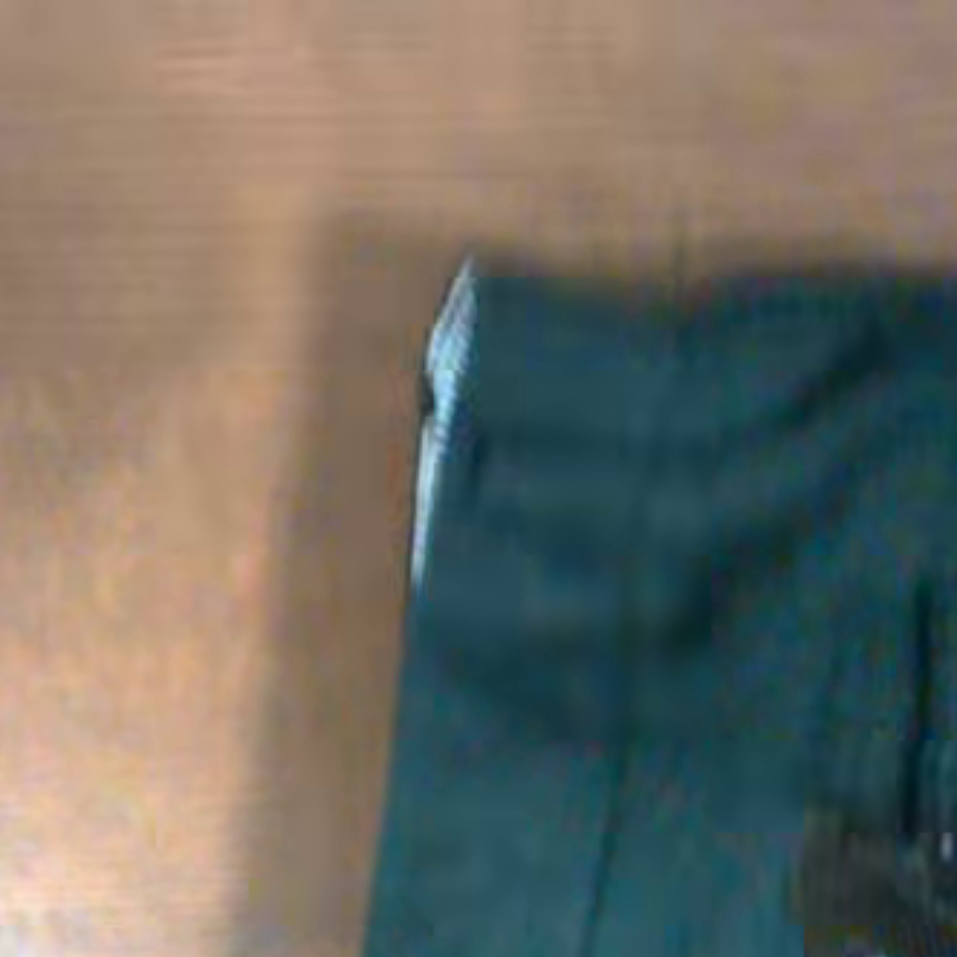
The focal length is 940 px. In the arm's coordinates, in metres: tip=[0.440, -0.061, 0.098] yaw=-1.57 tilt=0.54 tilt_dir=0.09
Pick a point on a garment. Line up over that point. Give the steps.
Garment: at (805, 582)
Going straight down, the gripper lands at: (363, 715)
Offset right in the image ≈ 0.096 m
Offset up in the image ≈ 0.031 m
Image right, in the arm's axes = (cos(yaw), sin(yaw)) = (cos(-1.57), sin(-1.57)) = (0.001, -1.000)
Image up, in the arm's axes = (-sin(yaw), cos(yaw)) = (1.000, 0.001)
Move = offset right × image right + offset up × image up = 0.096 × (0.001, -1.000) + 0.031 × (1.000, 0.001) = (0.031, -0.096) m
Goal = tip + move = (0.440, -0.061) + (0.031, -0.096) = (0.471, -0.157) m
Distance to move = √(0.031² + (-0.096)²) = 0.101 m
Lined up before the move (within 0.02 m)? 0.101 ≥ 0.02, so no
